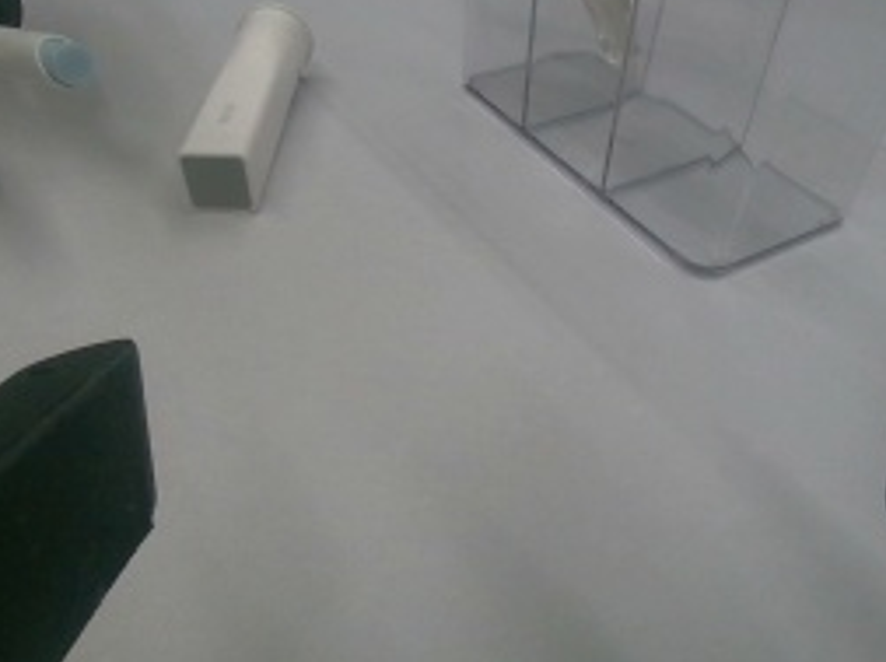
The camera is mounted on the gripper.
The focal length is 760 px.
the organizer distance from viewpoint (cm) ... 17
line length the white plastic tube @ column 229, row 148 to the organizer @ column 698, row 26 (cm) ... 12
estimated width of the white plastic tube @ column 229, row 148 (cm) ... 2
